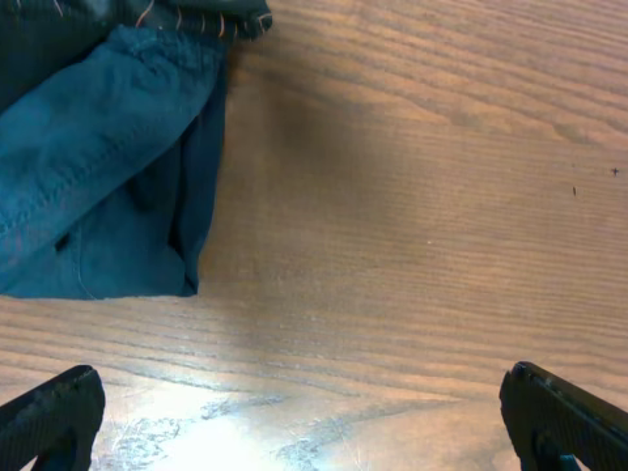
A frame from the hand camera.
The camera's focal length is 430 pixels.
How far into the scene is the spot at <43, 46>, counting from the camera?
15.3 cm
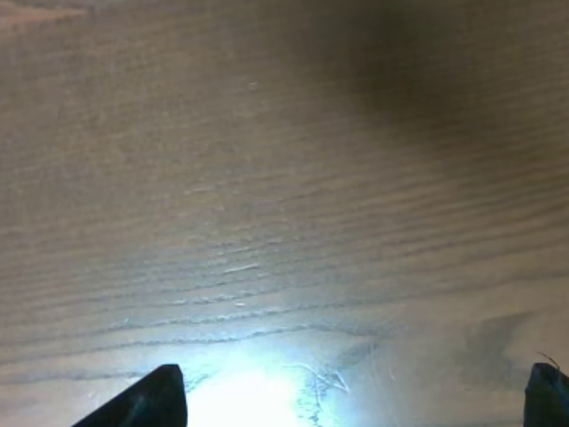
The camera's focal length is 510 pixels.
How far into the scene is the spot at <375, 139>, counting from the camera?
24.5 cm
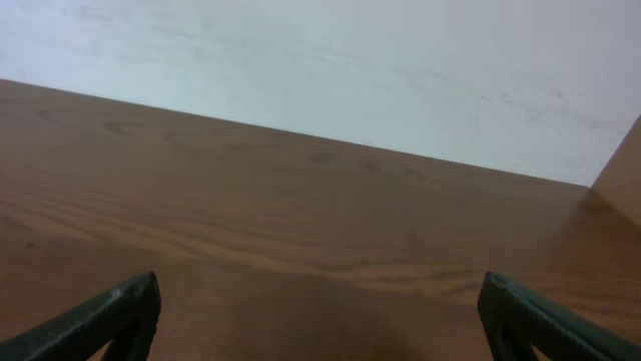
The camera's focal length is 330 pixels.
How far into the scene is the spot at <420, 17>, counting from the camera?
50.8 cm
